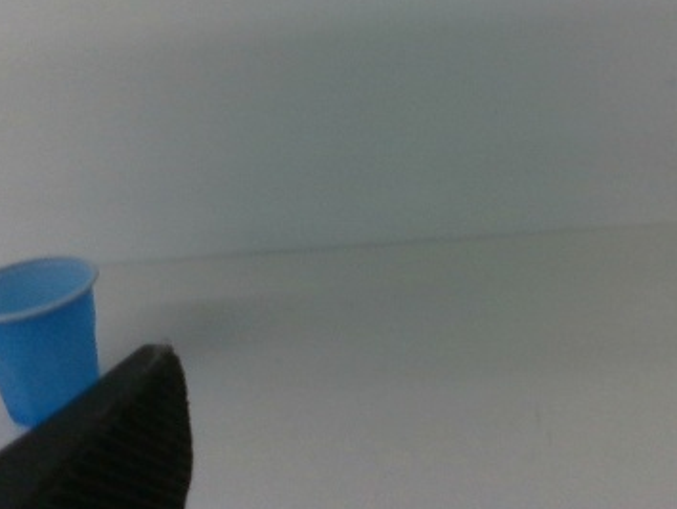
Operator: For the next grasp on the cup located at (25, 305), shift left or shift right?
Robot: Left!
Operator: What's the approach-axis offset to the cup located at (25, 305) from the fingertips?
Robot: The cup located at (25, 305) is 325 mm ahead.
